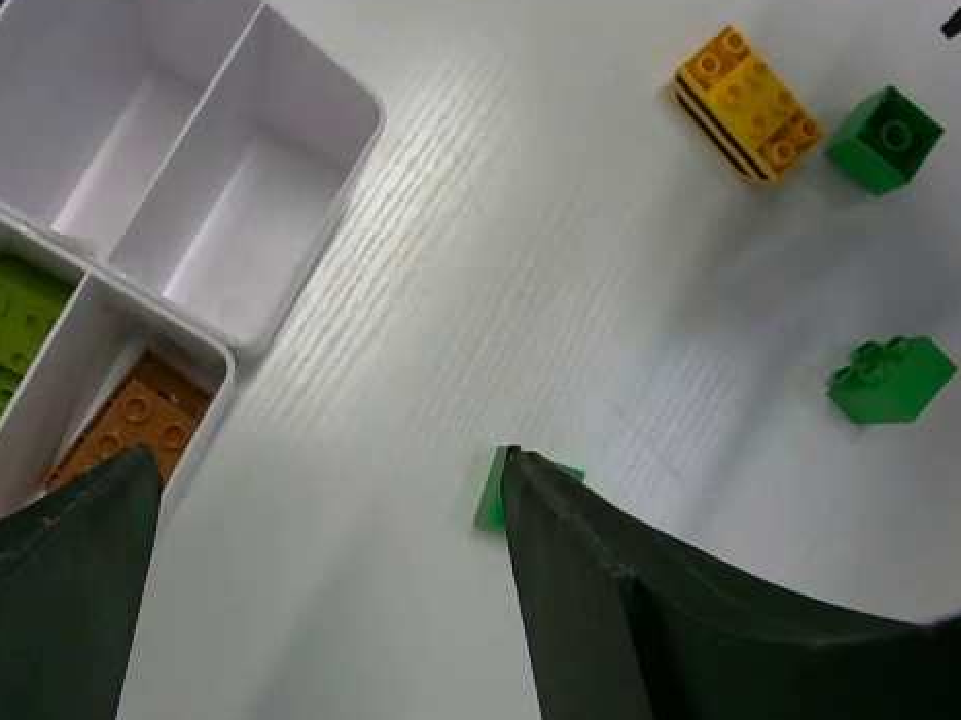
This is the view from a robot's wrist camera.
<question>Suppose another picture is butted against this photo's left edge. Is the yellow brick seen at (752, 101) nearer that shared border than the opposite edge?</question>
<answer>no</answer>
<question>If I want to set a napkin beside the yellow brick seen at (752, 101) on the side away from the orange brick seen at (134, 426), which side of the yellow brick seen at (752, 101) is that in the image, left or right?</question>
<answer>right</answer>
<question>Pulling the orange brick seen at (134, 426) to centre it in the picture: is the leading edge its right or left side?</question>
<answer>right</answer>
<question>If you slide a card upward over the picture from the bottom, which of the orange brick seen at (134, 426) or the yellow brick seen at (752, 101) disappears later?</question>
<answer>the yellow brick</answer>
